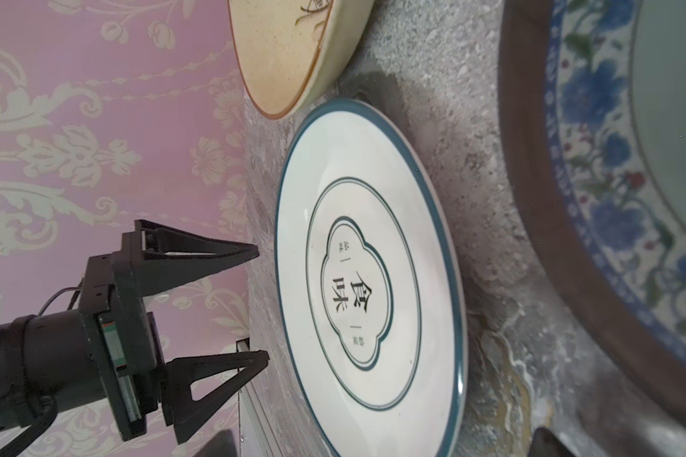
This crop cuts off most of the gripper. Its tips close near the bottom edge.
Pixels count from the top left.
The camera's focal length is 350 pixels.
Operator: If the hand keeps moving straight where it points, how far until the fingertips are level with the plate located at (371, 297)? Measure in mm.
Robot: 88 mm along the approach axis.
